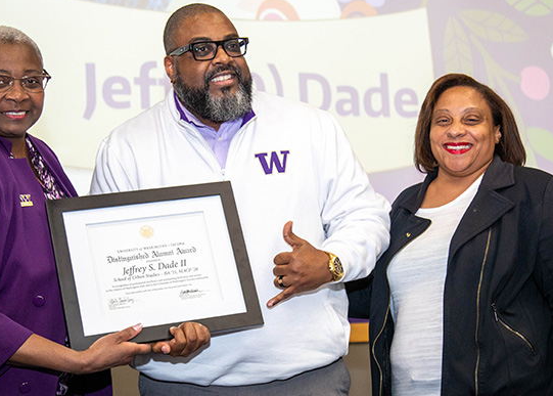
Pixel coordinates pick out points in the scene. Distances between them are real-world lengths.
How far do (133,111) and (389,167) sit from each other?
1237 millimetres

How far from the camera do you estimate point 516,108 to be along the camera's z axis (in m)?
3.61

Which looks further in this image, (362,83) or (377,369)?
(362,83)

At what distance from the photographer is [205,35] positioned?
2187mm

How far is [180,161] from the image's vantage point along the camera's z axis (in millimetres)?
2143

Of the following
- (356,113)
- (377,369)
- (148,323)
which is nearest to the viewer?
(148,323)

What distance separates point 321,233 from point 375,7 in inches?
64.8

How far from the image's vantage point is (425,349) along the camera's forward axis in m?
2.14

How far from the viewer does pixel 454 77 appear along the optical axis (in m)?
2.37

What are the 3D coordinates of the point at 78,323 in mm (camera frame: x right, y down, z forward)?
(-508, 322, 1791)

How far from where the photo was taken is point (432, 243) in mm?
2211

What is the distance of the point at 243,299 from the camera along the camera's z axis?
1912 millimetres

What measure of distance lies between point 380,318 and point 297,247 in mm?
493

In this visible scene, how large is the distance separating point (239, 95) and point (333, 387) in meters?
0.93

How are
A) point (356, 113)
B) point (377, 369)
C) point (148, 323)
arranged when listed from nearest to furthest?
point (148, 323)
point (377, 369)
point (356, 113)

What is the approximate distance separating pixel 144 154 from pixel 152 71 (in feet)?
3.43

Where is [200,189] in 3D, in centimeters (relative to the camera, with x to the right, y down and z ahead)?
(-21, -2, 197)

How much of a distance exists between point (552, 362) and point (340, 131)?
0.94 meters

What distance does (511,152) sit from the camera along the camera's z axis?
92.8 inches

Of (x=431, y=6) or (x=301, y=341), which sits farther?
(x=431, y=6)

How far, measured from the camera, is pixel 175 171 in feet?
6.99

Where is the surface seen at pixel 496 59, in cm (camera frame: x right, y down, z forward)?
(111, -70, 358)
